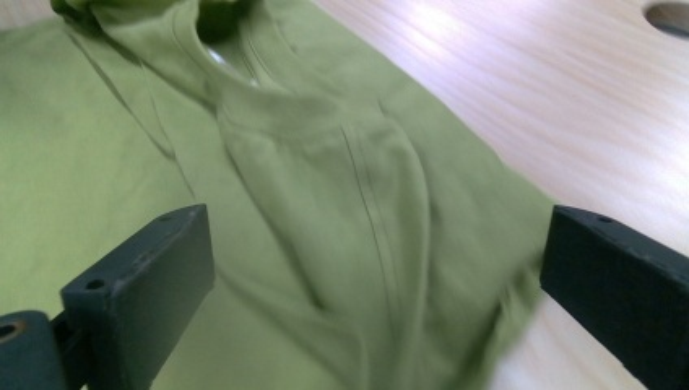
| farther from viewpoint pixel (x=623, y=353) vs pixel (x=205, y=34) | pixel (x=205, y=34) |
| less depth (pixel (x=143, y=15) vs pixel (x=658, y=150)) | pixel (x=658, y=150) |
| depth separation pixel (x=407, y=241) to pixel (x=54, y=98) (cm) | 6.9 |
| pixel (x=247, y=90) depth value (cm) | 21.1 |
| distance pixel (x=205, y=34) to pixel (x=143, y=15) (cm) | 4.1 |
